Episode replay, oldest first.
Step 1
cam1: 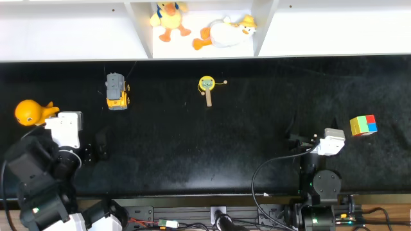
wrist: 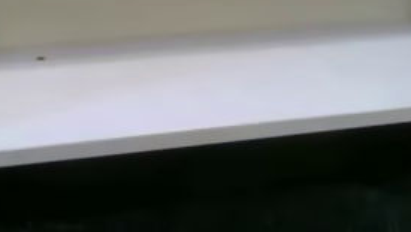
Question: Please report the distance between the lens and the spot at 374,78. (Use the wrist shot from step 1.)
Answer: approximately 42.8 centimetres

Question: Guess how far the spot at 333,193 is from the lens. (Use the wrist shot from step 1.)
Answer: approximately 43.1 centimetres

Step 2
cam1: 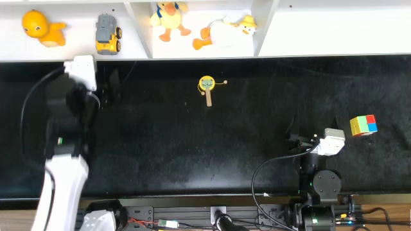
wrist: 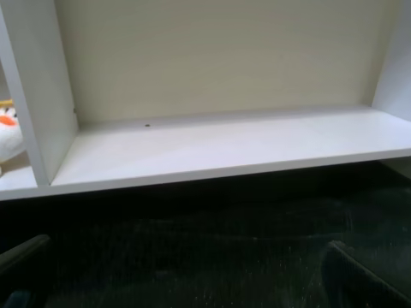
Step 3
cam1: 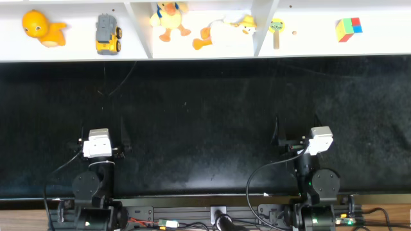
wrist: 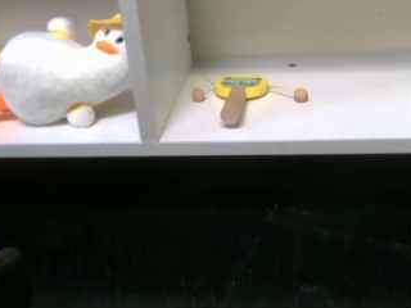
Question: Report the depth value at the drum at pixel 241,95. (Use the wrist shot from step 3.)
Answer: approximately 35.6 centimetres

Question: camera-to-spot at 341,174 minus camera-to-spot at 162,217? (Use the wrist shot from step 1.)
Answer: approximately 7.4 centimetres

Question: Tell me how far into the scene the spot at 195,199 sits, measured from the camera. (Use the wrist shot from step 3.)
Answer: approximately 40.3 centimetres

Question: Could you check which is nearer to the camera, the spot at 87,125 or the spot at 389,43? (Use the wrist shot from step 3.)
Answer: the spot at 87,125

